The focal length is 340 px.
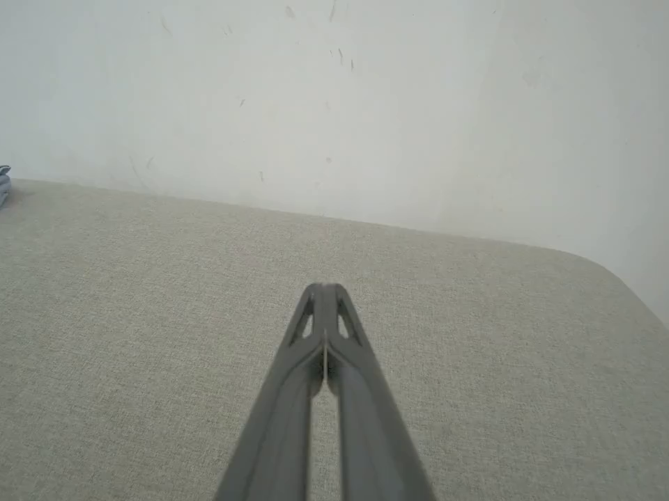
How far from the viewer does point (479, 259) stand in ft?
1.43

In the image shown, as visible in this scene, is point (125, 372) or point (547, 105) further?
point (547, 105)

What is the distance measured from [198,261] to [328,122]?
33.4cm

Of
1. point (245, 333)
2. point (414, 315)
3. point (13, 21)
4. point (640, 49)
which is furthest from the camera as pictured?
point (13, 21)

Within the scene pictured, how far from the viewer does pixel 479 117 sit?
0.53 metres

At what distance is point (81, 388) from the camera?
0.771 ft

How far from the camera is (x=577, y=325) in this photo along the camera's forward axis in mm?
351

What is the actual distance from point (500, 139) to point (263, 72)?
393mm

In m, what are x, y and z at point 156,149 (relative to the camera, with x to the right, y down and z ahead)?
(-0.340, -0.193, 0.643)

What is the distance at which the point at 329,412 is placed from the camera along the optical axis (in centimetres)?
23.3

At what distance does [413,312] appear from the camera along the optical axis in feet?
1.09

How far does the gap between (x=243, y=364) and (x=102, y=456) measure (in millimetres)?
102

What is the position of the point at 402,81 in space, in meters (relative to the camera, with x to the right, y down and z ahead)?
(0.103, -0.258, 0.520)

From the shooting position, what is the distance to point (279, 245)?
0.41 metres

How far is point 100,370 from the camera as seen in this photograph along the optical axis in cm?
24.7

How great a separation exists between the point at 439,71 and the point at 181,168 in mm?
489

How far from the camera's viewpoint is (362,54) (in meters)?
0.51

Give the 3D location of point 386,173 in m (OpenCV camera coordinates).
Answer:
(0.091, -0.135, 0.606)

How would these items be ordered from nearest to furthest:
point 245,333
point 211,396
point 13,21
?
point 211,396
point 245,333
point 13,21

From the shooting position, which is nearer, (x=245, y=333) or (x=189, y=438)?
(x=189, y=438)

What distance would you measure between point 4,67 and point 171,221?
0.52 m

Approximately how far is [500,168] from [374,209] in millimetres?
221
